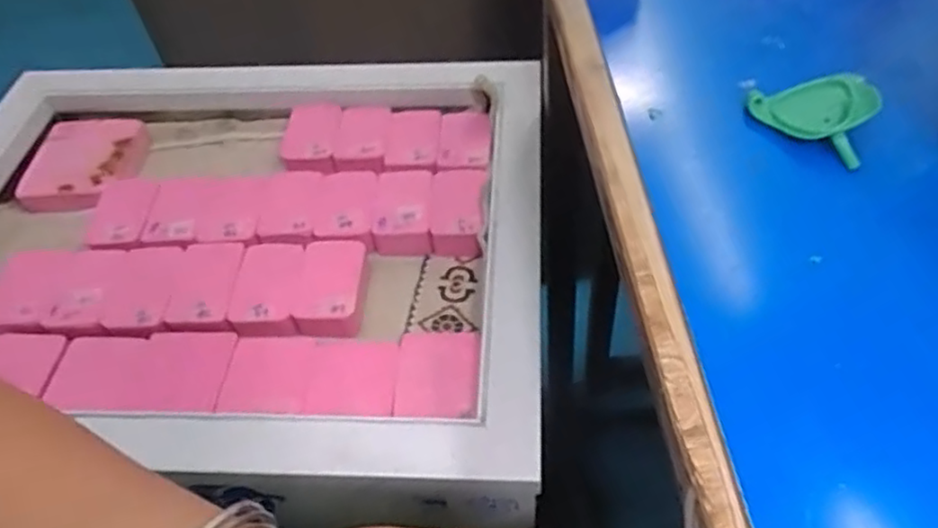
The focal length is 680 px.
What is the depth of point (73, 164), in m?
0.611
